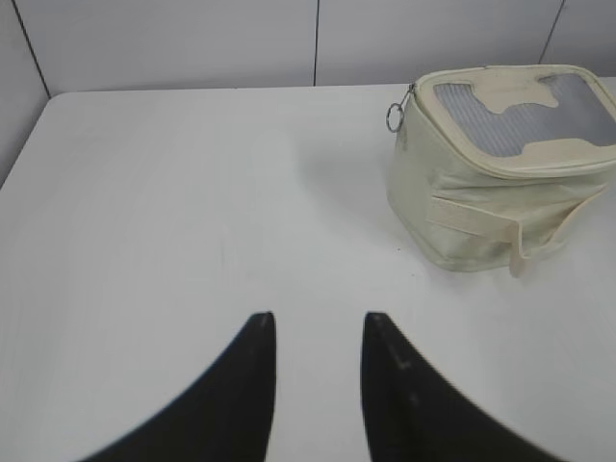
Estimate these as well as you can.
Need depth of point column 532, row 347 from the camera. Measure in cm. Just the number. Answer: 40.8
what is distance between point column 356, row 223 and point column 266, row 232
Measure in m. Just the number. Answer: 0.098
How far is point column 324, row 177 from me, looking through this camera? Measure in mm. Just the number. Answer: 564
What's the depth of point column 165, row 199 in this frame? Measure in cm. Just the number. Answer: 53.7
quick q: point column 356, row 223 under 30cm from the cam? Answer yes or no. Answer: no
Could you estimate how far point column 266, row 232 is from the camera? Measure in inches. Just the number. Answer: 19.7
